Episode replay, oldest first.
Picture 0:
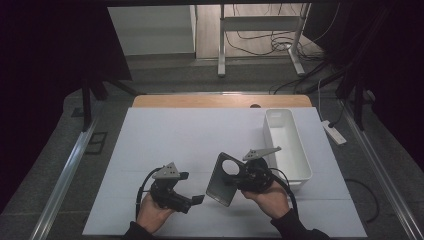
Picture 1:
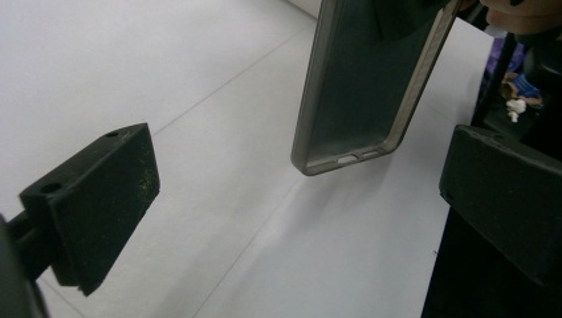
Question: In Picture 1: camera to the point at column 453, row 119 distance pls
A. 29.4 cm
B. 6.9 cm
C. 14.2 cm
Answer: A. 29.4 cm

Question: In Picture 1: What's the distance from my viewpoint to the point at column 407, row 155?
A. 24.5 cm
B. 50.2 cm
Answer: A. 24.5 cm

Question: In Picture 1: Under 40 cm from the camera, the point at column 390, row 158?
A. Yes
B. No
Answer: A. Yes

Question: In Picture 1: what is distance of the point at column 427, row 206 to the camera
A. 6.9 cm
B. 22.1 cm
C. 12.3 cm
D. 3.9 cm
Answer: B. 22.1 cm

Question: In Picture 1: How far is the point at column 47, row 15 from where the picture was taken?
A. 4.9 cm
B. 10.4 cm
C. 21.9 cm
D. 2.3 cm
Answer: C. 21.9 cm

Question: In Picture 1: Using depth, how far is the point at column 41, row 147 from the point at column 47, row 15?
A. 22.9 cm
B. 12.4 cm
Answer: B. 12.4 cm

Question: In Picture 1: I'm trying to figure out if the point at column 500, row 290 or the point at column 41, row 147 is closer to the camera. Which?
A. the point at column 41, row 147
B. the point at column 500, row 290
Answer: A. the point at column 41, row 147

